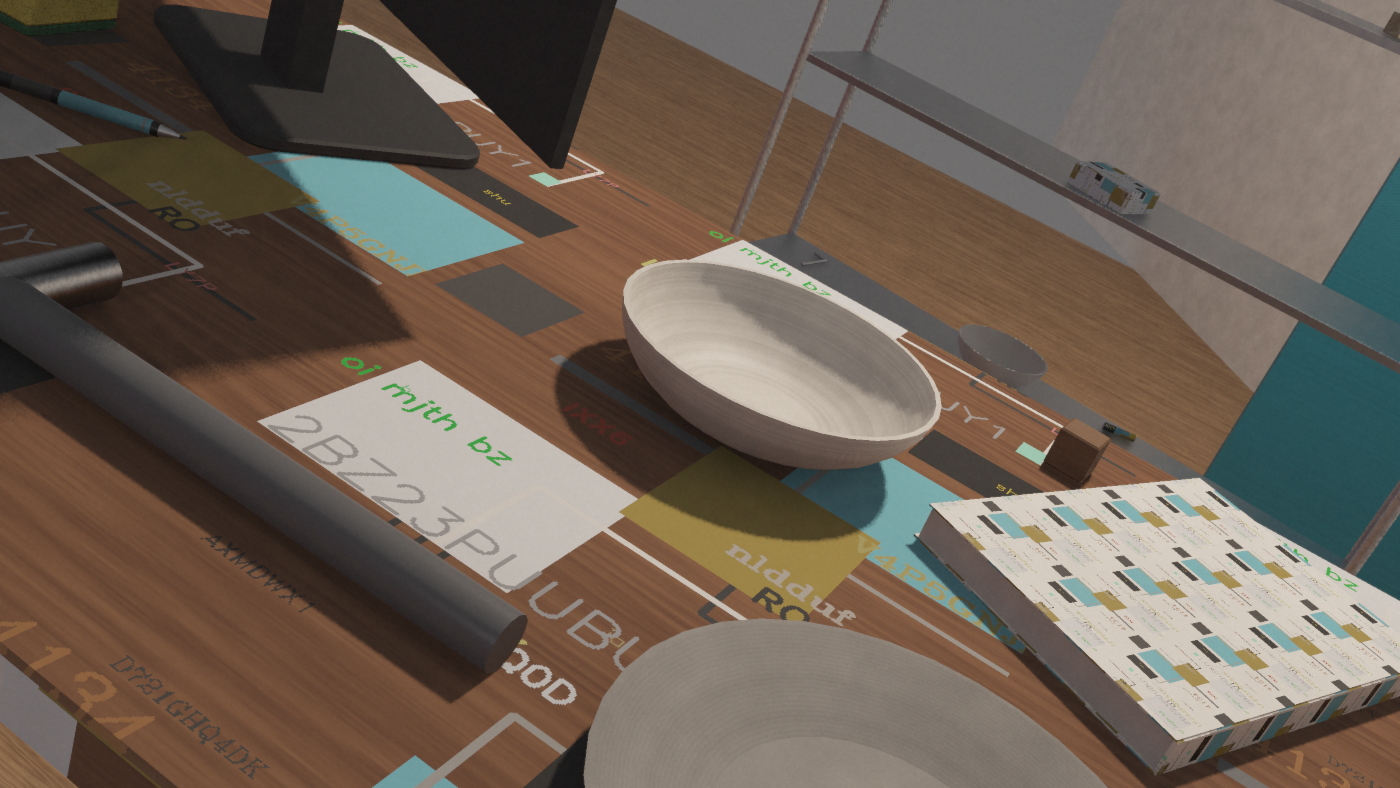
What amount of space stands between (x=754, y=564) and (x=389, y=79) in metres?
0.535

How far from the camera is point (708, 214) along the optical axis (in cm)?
380.5

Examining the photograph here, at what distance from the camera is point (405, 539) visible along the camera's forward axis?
507 mm

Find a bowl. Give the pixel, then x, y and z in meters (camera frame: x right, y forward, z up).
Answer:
[775, 366], at (0.044, 0.794, 0.016)

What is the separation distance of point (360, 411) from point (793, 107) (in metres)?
4.688

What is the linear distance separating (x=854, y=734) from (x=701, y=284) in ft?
1.077

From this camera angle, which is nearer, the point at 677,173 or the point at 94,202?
the point at 94,202

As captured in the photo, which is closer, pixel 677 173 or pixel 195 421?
pixel 195 421

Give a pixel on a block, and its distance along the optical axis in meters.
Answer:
(1077,450), 0.816 meters

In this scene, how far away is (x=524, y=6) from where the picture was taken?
0.716m

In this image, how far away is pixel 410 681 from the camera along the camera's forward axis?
0.481 metres

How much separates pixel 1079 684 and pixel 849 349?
0.252 meters

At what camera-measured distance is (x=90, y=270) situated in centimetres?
59.9

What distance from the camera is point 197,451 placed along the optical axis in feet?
1.718

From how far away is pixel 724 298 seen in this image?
79.8 cm

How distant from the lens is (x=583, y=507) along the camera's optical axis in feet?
2.012

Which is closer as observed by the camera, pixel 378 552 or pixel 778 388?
pixel 378 552

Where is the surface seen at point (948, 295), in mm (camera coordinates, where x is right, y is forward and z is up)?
(714, 3918, 283)

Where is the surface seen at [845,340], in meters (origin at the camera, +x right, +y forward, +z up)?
(0.085, 0.799, 0.031)
